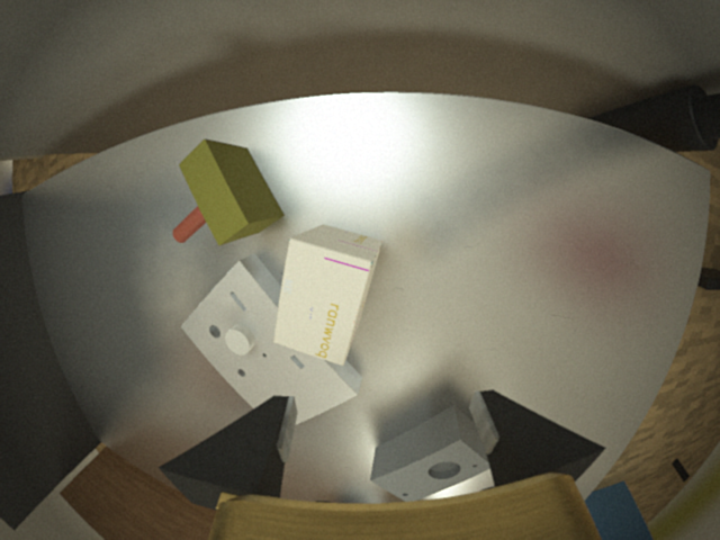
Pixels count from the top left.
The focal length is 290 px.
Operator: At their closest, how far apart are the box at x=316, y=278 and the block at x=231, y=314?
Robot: Approx. 1.0 centimetres
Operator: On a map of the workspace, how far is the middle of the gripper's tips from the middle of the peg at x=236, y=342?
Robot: Approx. 16.9 centimetres
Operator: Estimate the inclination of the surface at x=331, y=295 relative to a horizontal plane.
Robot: Approx. 0°
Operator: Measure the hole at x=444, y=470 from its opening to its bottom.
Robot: Approx. 1.2 centimetres
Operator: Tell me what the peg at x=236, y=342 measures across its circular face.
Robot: Approx. 2.9 centimetres
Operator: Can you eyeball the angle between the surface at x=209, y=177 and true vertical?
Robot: Approx. 90°
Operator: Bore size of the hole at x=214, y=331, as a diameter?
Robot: Approx. 1.6 centimetres
